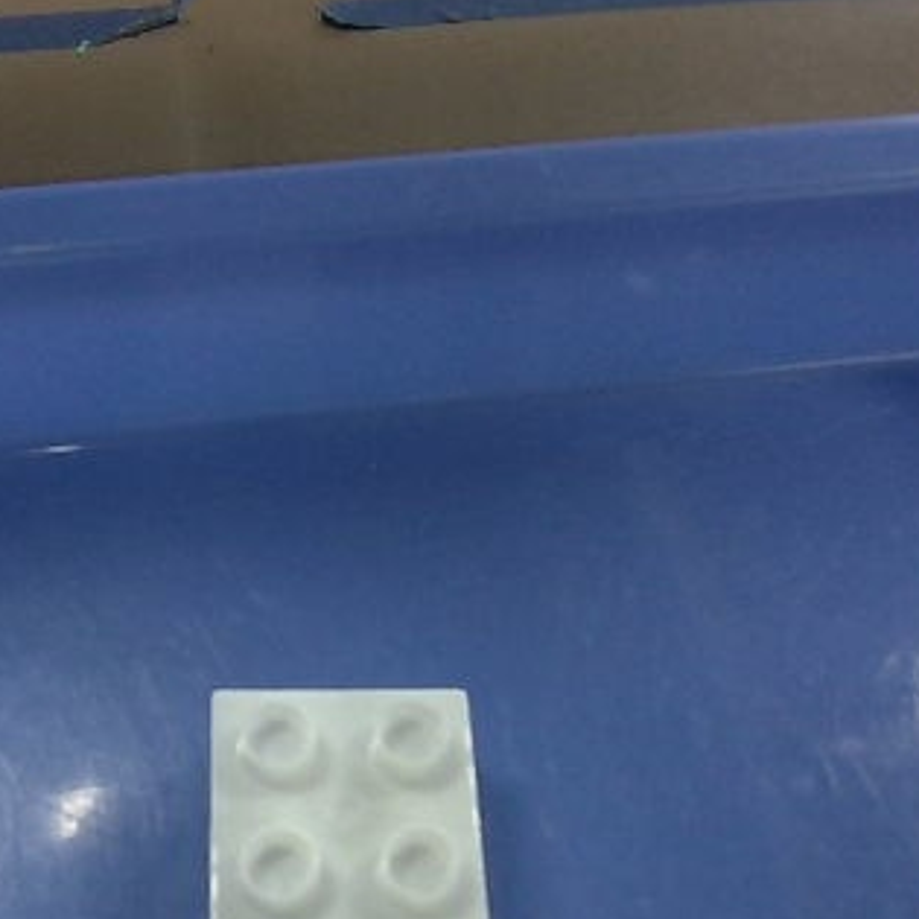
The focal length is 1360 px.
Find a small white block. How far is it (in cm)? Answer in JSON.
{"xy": [348, 818], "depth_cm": 15.9}
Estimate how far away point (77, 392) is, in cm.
20.5
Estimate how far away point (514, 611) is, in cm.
19.6
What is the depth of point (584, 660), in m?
0.192
